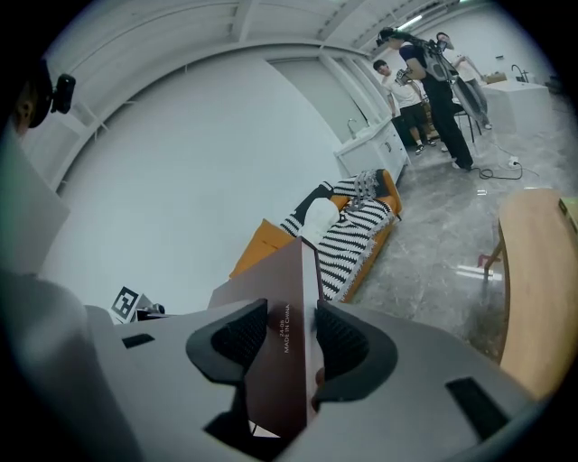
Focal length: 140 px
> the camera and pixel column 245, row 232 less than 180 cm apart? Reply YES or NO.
YES.
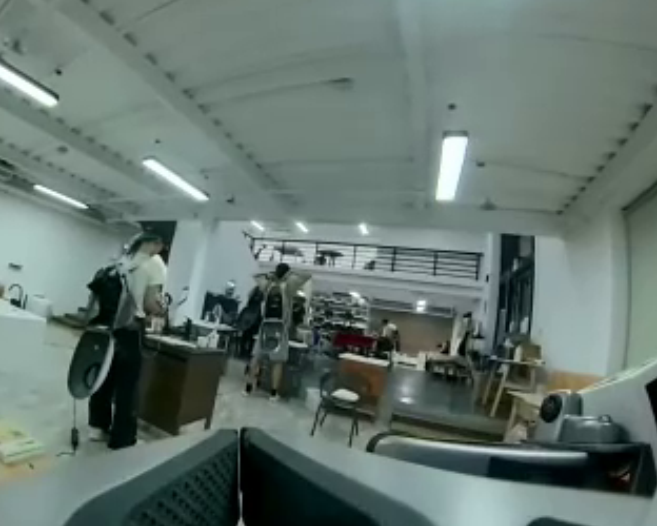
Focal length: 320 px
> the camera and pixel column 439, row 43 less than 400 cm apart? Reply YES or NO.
YES.
